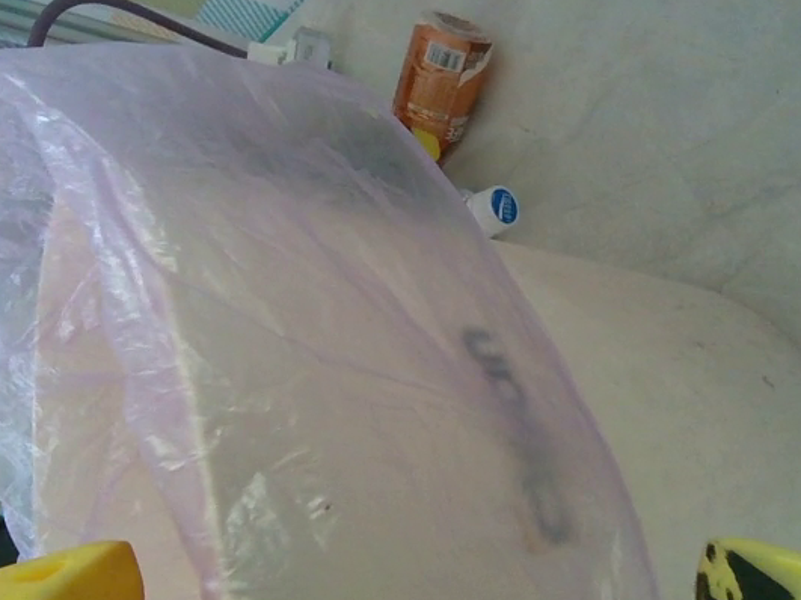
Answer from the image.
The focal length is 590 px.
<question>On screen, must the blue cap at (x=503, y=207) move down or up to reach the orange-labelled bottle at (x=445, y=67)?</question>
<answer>up</answer>
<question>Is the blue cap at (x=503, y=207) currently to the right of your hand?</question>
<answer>Yep</answer>
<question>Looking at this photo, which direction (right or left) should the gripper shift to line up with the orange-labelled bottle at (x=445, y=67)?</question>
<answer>right</answer>
